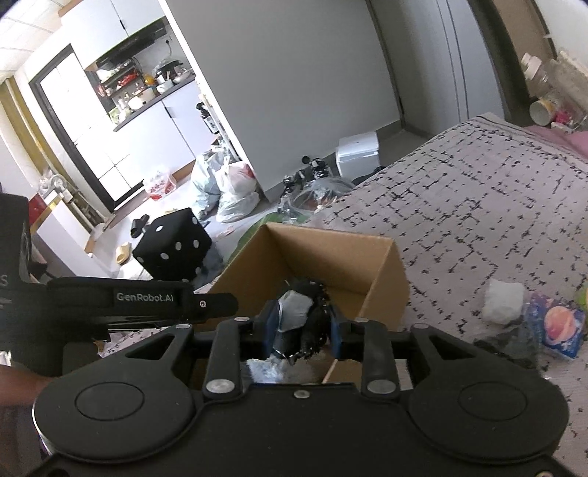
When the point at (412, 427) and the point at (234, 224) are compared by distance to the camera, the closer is the point at (412, 427).
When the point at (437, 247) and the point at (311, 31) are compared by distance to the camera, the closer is the point at (437, 247).
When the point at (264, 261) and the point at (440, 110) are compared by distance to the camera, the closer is the point at (264, 261).
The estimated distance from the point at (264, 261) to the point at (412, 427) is 0.266 metres.
